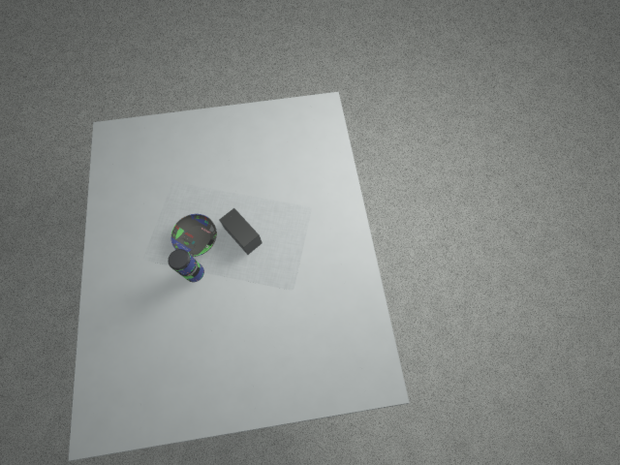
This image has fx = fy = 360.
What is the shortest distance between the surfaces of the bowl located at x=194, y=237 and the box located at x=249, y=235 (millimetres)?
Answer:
18
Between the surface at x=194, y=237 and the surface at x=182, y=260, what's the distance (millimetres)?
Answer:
170
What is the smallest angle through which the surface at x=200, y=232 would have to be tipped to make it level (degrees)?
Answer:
1
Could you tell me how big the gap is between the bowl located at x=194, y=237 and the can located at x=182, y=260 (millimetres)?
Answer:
12
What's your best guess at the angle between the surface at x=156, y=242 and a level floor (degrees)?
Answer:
0
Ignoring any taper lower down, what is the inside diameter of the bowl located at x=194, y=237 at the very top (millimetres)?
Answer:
122
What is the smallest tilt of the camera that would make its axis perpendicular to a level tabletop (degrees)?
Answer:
21
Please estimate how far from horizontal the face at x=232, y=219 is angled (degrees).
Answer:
0
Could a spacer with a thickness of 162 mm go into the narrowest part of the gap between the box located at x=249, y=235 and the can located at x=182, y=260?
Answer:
No.
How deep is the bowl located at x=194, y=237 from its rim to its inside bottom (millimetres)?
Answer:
29
